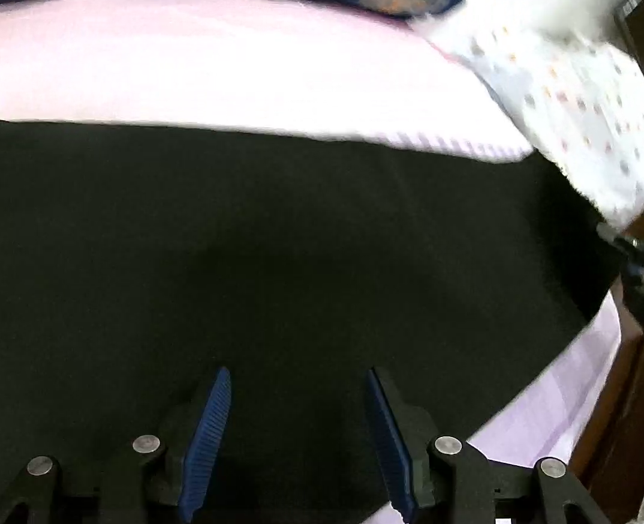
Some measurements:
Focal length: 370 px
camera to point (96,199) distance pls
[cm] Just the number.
14.4
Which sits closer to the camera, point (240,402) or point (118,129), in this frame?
point (240,402)
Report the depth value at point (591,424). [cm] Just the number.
23.2
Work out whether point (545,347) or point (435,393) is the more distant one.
point (545,347)
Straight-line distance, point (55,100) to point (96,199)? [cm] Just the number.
9.4
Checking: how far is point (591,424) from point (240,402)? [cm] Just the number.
29.6
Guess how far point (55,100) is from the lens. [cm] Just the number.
16.5
